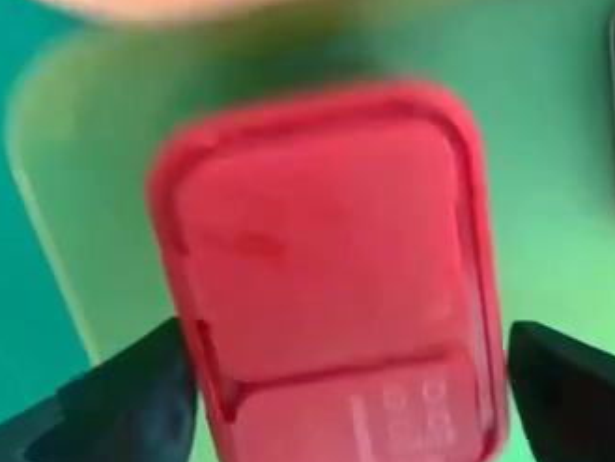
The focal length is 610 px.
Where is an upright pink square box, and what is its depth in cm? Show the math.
Location: (331, 283)
Edges: (181, 320), (494, 268)
Span in pixels = sqrt((494 - 181)^2 + (320 - 268)^2) = 317 px
Actual span ≈ 4.6 cm
Distance from the camera = focal length * actual span / span in pixels = 610 * 4.6 / 317 = 8.9 cm
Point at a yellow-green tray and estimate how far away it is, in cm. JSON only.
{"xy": [71, 146], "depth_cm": 16.5}
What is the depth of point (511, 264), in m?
0.171
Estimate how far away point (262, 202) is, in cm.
8.5
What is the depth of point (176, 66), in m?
0.158
